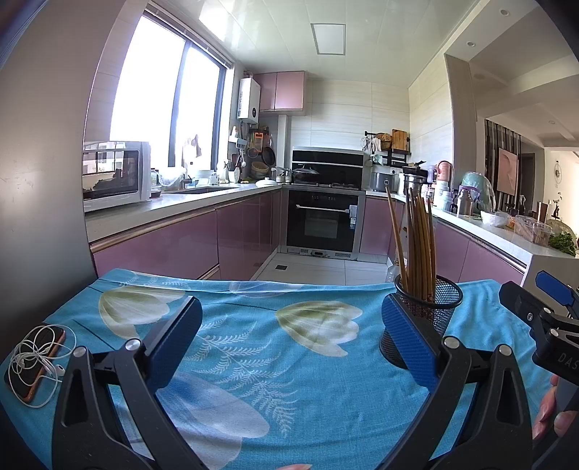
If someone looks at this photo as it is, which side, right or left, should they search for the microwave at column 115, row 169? left
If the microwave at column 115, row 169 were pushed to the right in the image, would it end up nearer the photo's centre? yes
